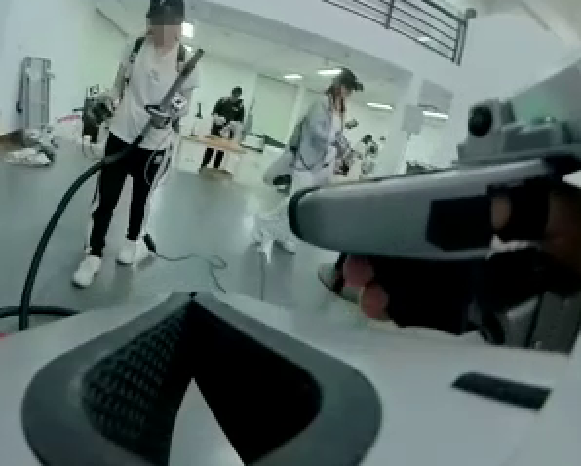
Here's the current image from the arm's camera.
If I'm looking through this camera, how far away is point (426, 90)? The camera depth at point (426, 90) is 504 centimeters.
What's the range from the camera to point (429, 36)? The distance from the camera to point (429, 36) is 447 centimeters.
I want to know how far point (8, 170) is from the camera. Point (8, 170) appears at a camera distance of 178 centimeters.
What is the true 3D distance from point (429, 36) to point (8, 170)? As the crow flies, point (429, 36) to point (8, 170) is 638 centimeters.
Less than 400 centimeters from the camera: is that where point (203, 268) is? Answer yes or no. yes
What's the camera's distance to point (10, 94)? The estimated depth of point (10, 94) from the camera is 195 centimeters.
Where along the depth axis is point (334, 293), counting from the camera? Looking through the camera, point (334, 293) is about 241 centimeters away.
